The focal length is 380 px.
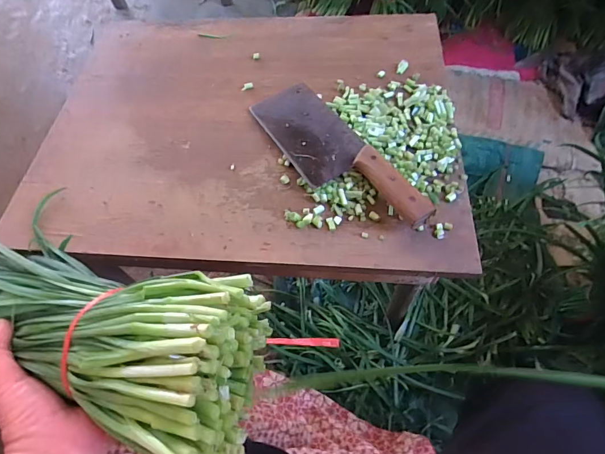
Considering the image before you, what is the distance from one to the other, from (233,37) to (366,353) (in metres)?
0.592

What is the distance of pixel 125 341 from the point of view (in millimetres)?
234

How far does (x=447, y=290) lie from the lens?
0.713m

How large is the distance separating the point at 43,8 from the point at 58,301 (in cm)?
149.9

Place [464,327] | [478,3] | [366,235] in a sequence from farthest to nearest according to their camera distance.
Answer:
[478,3] → [464,327] → [366,235]

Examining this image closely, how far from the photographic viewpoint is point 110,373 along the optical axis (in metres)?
0.233

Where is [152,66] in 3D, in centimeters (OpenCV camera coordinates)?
(-24.3, -26.0, 59.9)

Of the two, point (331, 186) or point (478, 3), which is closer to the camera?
point (331, 186)

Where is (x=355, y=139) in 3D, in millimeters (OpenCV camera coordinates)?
(66, -111, 481)

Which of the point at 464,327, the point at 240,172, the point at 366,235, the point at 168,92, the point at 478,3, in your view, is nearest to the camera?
the point at 366,235

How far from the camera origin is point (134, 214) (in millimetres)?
466

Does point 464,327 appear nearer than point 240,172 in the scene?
No

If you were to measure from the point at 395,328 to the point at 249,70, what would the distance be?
0.500 m

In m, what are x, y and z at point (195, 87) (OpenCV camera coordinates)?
(-0.164, -0.213, 0.568)

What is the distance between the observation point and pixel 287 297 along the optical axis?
2.558 ft

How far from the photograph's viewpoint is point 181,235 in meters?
0.449

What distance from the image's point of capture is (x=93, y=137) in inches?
20.88

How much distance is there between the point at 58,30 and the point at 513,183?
4.867ft

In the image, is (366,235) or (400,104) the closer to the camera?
(366,235)

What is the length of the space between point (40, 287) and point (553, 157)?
3.525 feet

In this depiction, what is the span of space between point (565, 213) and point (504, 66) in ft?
1.580

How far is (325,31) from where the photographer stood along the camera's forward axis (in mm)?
617

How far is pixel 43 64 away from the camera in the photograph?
3.852 ft
